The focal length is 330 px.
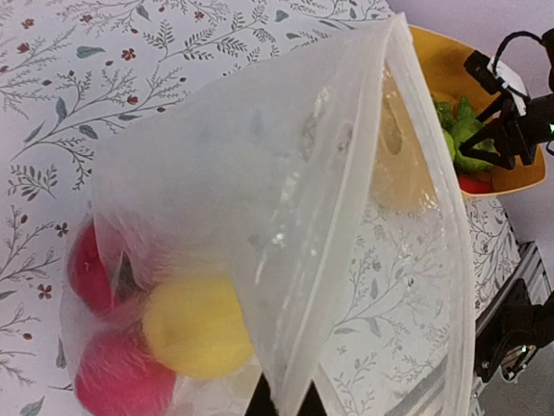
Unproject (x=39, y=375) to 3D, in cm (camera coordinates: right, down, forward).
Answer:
(-19.5, 13.8, 19.7)

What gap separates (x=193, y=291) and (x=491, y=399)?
0.480 metres

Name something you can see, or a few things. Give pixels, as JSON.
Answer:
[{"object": "zip-top bag", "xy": [269, 157]}]

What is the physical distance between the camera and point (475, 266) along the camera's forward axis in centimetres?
41.7

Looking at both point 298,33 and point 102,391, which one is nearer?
point 102,391

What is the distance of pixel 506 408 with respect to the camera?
37.4 centimetres

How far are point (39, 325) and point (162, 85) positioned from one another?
0.254 m

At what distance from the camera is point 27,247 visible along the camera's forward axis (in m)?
0.221

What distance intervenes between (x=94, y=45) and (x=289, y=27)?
25.1 centimetres

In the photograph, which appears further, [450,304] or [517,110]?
[450,304]

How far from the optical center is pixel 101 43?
291mm

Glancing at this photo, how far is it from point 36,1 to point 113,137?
9.17 inches

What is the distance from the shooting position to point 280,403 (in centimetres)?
6.8

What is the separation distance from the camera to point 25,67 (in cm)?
25.1

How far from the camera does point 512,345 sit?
1.223ft

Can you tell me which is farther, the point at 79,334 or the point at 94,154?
the point at 94,154

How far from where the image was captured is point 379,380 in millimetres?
313

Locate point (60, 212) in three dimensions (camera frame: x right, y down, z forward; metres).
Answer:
(-0.186, 0.005, 0.240)
